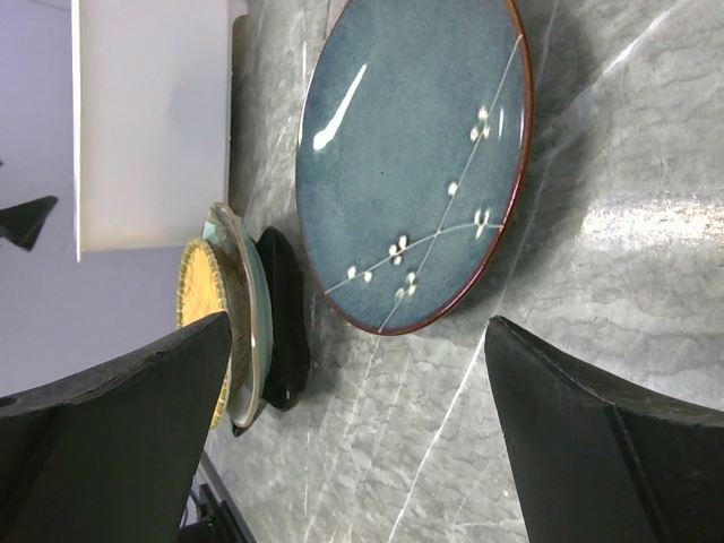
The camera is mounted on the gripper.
* **camera depth of pixel column 54, row 131:** 0.706 m.
* **spatial distance pixel column 492, row 184 to pixel column 171, row 41:** 0.428 m.
* **depth of pixel column 55, row 311:** 0.731 m.
* **pixel column 251, row 292 compared to pixel column 634, row 501, nearer:** Pixel column 634, row 501.
* **lens-to-pixel column 171, row 41 distance:** 0.467 m.
